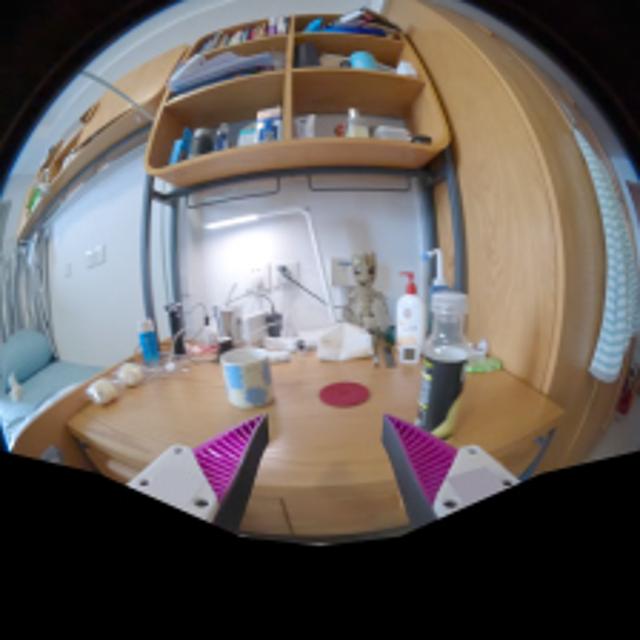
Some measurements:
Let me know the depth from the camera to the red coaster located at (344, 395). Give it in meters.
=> 0.430 meters
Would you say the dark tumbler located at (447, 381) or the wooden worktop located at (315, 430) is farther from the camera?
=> the wooden worktop
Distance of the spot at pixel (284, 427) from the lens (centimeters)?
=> 34.1 centimeters
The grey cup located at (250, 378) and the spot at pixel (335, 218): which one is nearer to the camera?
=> the grey cup located at (250, 378)
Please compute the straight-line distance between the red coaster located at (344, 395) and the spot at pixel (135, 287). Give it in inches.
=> 35.0 inches
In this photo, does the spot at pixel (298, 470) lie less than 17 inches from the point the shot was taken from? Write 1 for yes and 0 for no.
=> 1
